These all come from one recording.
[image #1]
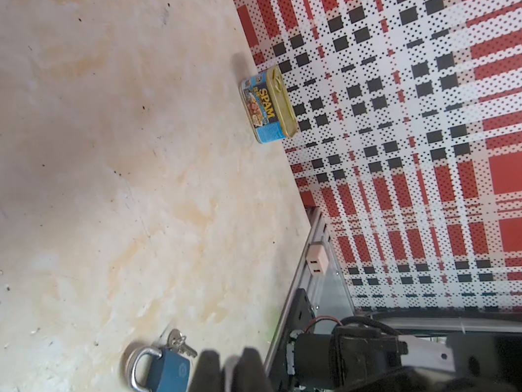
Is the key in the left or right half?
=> left
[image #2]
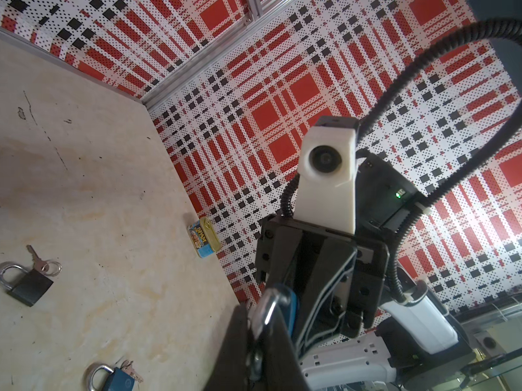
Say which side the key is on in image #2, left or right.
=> left
